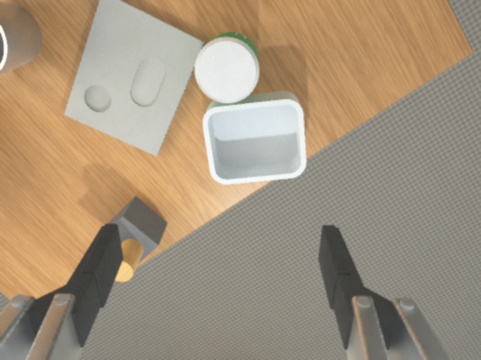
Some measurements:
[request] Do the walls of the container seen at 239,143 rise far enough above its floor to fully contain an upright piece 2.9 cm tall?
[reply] yes
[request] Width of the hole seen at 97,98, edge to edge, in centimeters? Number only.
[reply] 3.9
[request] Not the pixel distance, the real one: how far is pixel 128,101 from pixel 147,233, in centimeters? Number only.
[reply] 19.4
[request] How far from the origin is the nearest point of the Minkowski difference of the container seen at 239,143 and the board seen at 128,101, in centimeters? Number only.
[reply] 4.0
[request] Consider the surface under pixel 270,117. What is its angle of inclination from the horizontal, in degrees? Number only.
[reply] 0
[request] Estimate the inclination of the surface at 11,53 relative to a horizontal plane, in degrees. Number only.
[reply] 89
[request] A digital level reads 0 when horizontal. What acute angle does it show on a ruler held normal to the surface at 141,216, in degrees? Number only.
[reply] 0
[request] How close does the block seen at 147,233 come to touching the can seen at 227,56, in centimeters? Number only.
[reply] 22.5
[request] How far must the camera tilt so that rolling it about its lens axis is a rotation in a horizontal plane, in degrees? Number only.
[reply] 23
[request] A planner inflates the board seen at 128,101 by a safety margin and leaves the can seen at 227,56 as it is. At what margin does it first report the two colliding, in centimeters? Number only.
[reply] 0.5
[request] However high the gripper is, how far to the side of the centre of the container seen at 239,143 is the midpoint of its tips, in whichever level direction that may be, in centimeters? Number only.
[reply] 7.3
